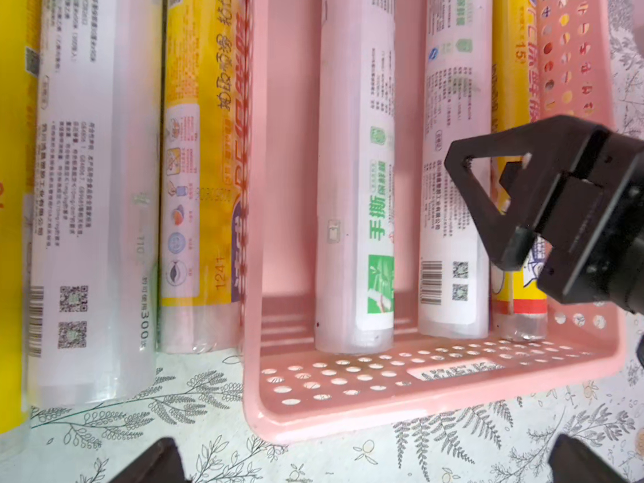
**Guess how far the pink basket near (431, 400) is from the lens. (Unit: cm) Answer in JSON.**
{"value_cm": 18.3}

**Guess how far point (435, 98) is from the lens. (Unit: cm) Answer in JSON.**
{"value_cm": 25.8}

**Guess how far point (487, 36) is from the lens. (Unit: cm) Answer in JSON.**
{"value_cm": 25.6}

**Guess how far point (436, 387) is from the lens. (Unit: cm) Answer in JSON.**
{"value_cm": 19.0}

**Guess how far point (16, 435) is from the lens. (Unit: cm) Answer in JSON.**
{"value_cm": 18.2}

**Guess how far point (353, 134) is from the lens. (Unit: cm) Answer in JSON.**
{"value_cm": 22.5}

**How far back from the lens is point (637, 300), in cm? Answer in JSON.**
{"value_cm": 14.7}

